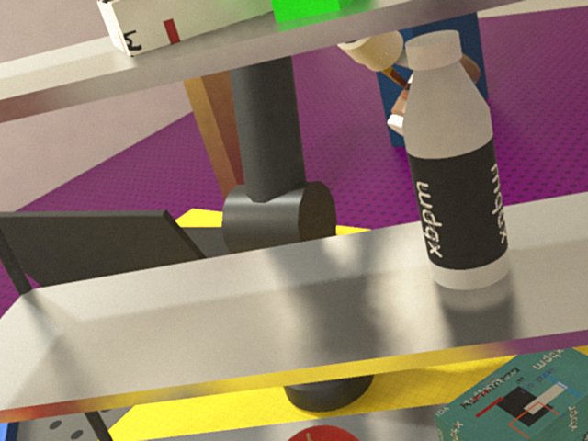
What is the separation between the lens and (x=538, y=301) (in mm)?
367

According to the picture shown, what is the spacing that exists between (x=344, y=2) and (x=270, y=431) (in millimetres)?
430

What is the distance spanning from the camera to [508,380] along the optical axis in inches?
18.62

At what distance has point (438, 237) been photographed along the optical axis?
38.8 centimetres

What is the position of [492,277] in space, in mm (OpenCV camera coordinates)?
(124, 36, 393)

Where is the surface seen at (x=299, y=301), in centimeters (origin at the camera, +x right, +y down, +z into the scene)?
(0.4, 5.6, 43.7)

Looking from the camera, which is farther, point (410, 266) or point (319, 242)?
point (319, 242)

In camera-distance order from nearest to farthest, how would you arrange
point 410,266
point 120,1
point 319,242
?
point 120,1 < point 410,266 < point 319,242

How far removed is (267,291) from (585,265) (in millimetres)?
213

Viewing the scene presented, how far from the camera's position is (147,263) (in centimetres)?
73.3

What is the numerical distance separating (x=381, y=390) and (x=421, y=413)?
0.206 feet

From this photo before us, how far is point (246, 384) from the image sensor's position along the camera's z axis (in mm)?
384

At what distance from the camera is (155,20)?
1.079 feet

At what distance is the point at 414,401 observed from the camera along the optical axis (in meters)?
0.600

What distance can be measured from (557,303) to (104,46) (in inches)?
12.44

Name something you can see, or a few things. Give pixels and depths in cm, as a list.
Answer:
- bottle (454,166): 35.9 cm

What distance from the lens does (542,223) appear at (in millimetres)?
441

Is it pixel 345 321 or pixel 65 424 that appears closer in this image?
pixel 345 321
